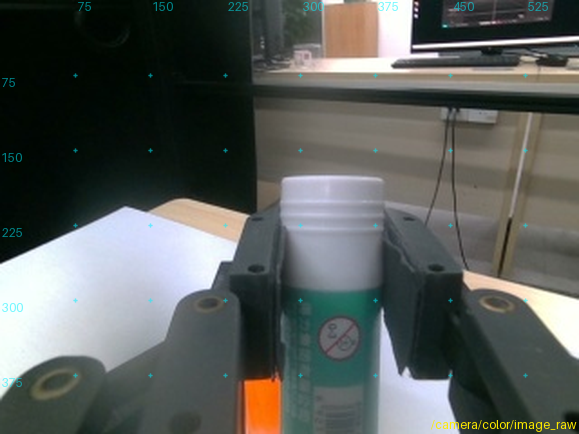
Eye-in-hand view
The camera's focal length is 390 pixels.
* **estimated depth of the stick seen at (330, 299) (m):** 0.091
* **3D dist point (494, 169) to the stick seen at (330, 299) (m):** 1.428
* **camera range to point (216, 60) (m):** 1.244
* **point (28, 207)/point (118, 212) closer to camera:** point (118, 212)
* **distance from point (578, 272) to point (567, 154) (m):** 0.499
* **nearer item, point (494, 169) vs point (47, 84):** point (47, 84)
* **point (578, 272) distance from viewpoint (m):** 1.427
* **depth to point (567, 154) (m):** 1.205
